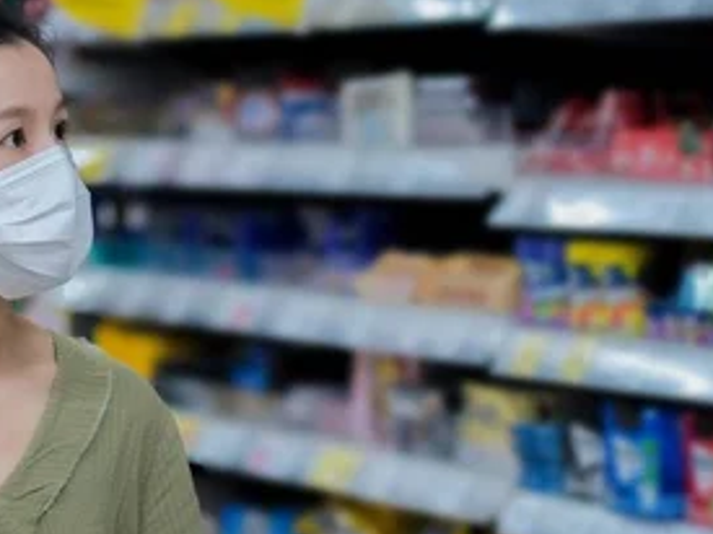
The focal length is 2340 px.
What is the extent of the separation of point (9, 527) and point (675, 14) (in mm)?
1658

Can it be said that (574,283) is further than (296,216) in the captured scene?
No

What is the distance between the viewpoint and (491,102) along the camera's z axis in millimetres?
3845

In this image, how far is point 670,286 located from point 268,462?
0.88 m

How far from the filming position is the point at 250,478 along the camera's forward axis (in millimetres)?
4757

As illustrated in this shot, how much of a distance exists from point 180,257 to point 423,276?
2.74 ft

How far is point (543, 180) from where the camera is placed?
3.58 meters

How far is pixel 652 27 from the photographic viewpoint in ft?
11.8

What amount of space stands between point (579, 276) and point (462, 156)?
12.5 inches

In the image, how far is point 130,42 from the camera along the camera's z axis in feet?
15.5

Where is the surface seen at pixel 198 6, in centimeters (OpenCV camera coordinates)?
(-29, -47, 427)

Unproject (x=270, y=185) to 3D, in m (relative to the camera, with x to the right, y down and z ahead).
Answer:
(-0.15, -0.14, 4.06)

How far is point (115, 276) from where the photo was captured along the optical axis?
15.1 feet

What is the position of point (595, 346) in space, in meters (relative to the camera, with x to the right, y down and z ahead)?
(0.34, 0.11, 3.42)

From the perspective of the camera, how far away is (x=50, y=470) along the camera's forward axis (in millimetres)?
1856

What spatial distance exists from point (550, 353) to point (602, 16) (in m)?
0.50

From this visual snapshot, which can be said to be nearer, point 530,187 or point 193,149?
point 530,187

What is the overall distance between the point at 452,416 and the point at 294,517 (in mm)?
496

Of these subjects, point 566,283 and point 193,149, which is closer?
point 566,283

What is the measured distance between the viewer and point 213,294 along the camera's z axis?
168 inches

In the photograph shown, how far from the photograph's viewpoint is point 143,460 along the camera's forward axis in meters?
1.95
